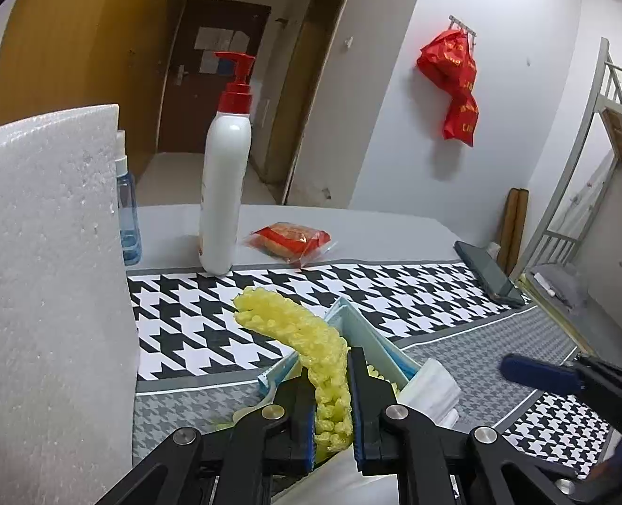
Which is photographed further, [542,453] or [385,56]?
[385,56]

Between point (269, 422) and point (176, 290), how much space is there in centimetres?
19.7

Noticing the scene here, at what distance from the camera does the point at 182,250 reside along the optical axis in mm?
290

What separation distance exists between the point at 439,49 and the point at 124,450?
1.487m

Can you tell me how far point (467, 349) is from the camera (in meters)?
0.250

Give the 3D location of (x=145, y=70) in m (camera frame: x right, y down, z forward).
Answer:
(-1.320, -1.462, 1.662)

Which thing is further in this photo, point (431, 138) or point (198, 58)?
point (198, 58)

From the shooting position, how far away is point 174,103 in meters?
2.910

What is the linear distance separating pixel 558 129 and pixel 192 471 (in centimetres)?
269.4

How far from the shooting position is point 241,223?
14.41 inches

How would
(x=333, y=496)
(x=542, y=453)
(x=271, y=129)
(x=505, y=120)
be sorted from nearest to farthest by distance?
1. (x=333, y=496)
2. (x=542, y=453)
3. (x=505, y=120)
4. (x=271, y=129)

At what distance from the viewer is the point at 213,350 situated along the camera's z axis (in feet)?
0.638

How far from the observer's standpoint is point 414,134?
1284 millimetres

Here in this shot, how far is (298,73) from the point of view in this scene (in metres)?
2.270

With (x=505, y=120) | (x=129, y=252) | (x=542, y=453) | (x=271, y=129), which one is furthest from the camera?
(x=271, y=129)

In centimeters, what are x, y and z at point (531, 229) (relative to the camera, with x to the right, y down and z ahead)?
(178.1, -23.9, 186.5)

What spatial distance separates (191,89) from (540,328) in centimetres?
379.1

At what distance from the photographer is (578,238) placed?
56.86 inches

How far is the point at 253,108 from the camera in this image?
3.309m

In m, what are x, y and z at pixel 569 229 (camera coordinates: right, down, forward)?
(1.926, -0.243, 1.528)

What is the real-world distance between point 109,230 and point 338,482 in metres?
0.163

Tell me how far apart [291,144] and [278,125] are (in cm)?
23.6

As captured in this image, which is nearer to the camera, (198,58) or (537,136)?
(537,136)
